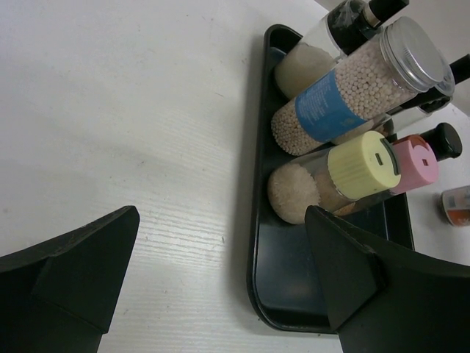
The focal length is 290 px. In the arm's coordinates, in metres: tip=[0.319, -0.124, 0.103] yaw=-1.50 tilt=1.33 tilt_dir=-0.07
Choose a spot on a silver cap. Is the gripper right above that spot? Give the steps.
Silver cap: at (407, 45)
Where the gripper would land: (162, 242)
Error right in the image: about 0.110 m
Error up in the image: about 0.122 m
Image right, in the arm's axes = (cos(yaw), sin(yaw)) = (cos(-1.50), sin(-1.50)) = (0.071, -0.997)
Image up, in the arm's axes = (-sin(yaw), cos(yaw)) = (0.997, 0.071)
Move = error right * image right + error up * image up = 0.110 * (0.071, -0.997) + 0.122 * (0.997, 0.071) = (0.129, -0.101) m
New position = tip + move = (0.319, -0.124) + (0.129, -0.101) = (0.448, -0.225) m
Distance to move = sqrt(0.129^2 + (-0.101)^2) = 0.164 m
Lined up (within 0.02 m)? 0.164 >= 0.02, so no
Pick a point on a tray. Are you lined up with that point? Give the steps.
Tray: at (284, 290)
Where the gripper would land: (162, 242)
Error right in the image: about 0.119 m
Error up in the image: about -0.032 m
Image right, in the arm's axes = (cos(yaw), sin(yaw)) = (cos(-1.50), sin(-1.50)) = (0.071, -0.997)
Image up, in the arm's axes = (-sin(yaw), cos(yaw)) = (0.997, 0.071)
Move = error right * image right + error up * image up = 0.119 * (0.071, -0.997) + (-0.032) * (0.997, 0.071) = (-0.023, -0.121) m
New position = tip + move = (0.319, -0.124) + (-0.023, -0.121) = (0.296, -0.245) m
Distance to move = sqrt((-0.023)^2 + (-0.121)^2) = 0.123 m
Lined up (within 0.02 m)? 0.123 >= 0.02, so no
